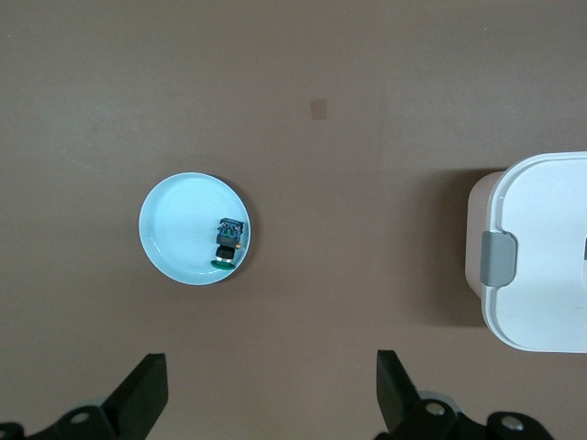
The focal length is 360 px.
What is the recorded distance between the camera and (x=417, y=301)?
1.904 feet

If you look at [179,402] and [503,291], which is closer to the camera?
[503,291]

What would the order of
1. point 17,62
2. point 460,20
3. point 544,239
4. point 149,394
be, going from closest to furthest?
point 149,394 < point 544,239 < point 460,20 < point 17,62

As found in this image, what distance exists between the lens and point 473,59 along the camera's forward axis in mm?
517

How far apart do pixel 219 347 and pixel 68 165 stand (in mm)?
402

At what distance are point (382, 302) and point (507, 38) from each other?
0.44m

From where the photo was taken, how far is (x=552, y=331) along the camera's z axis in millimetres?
418

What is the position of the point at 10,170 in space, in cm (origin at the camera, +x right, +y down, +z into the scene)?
(-48.7, -9.0, 60.0)

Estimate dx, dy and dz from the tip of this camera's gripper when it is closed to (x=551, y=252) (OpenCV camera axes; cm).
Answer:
(30.4, -2.9, 24.1)

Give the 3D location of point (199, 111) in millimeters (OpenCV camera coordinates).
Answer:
(-153, -178, 560)

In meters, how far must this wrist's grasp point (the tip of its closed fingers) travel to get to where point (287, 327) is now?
0.46

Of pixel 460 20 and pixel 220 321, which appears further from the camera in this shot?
pixel 220 321

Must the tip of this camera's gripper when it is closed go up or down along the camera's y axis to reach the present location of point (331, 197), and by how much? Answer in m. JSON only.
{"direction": "up", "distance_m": 0.104}

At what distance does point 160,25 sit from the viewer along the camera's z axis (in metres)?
0.55

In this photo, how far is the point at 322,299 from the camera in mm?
593

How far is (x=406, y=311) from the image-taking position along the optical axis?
0.58 metres

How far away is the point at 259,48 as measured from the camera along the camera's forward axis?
538 millimetres

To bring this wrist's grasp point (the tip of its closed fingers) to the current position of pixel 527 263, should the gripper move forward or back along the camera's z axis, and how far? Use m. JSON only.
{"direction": "forward", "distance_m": 0.245}

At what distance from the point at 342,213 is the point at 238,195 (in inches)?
6.66

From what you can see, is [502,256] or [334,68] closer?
[502,256]

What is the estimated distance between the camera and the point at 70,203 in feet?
1.97

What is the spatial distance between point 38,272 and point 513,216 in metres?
0.75

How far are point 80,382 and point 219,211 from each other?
42.7 cm

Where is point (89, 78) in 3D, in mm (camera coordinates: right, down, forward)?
(-332, -234, 566)

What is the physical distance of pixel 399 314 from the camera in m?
0.59

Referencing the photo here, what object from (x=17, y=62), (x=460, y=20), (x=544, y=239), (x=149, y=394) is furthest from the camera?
(x=17, y=62)

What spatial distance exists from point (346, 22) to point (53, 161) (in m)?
0.52
